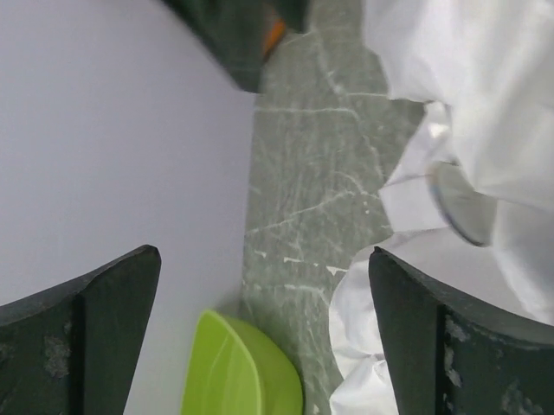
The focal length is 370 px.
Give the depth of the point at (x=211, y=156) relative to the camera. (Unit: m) 0.694 m
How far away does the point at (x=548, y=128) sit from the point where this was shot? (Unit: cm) 14.8 cm
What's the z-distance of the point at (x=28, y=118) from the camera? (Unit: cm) 56.2 cm
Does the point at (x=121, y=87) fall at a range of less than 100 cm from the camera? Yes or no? yes
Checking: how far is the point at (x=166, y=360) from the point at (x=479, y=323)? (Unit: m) 0.673 m
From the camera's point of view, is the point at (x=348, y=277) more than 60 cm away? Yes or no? no
